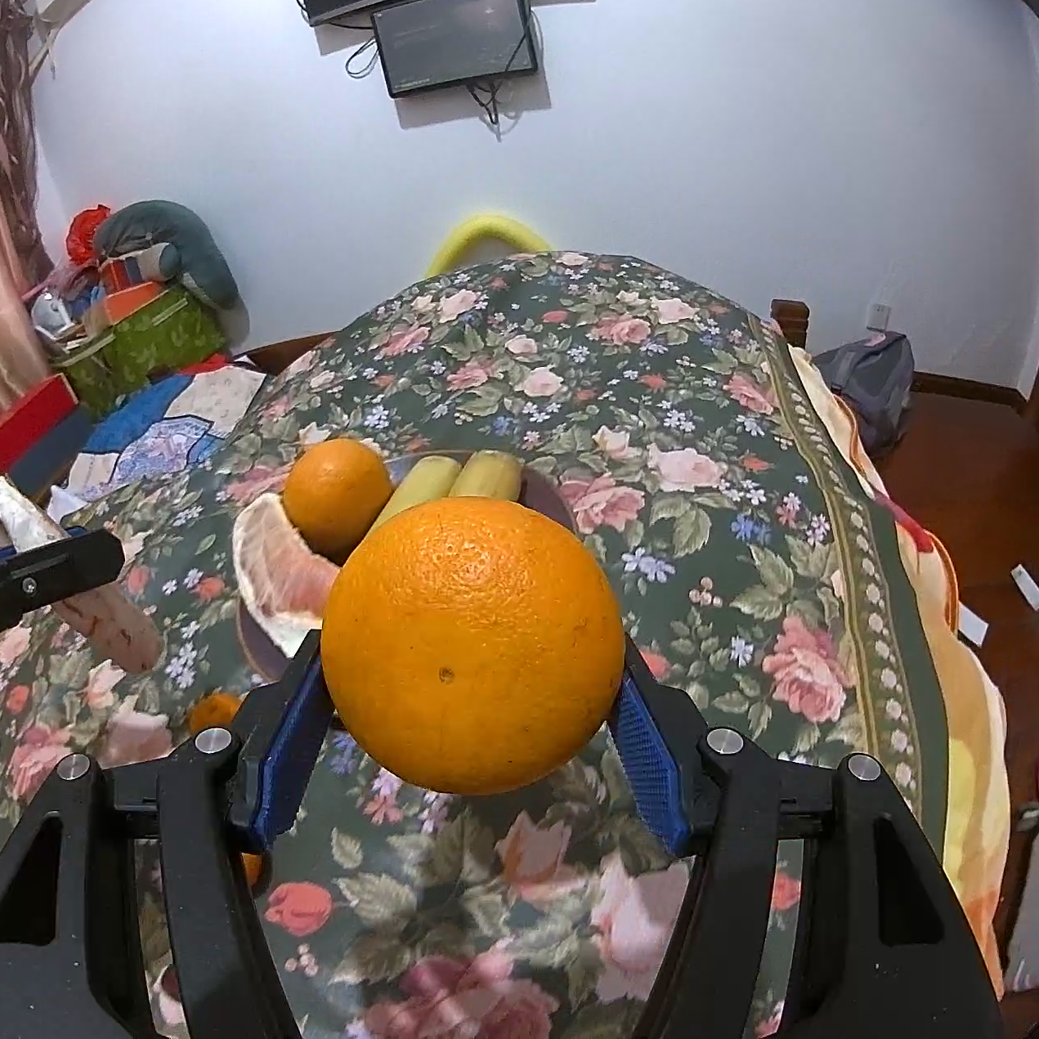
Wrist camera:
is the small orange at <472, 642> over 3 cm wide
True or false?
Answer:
True
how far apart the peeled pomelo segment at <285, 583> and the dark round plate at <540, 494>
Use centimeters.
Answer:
15.0
